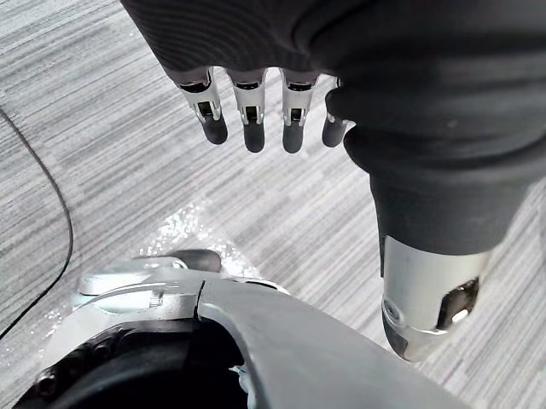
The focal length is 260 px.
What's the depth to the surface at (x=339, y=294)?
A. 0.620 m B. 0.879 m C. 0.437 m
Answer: A
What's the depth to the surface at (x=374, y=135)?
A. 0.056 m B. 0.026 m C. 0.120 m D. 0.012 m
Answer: A
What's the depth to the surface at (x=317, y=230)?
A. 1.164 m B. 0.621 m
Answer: B
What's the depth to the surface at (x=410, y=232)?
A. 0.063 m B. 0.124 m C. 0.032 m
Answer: A
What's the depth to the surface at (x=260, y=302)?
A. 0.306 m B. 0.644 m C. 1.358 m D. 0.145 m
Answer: D
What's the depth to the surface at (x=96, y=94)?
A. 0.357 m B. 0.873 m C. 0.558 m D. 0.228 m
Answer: C
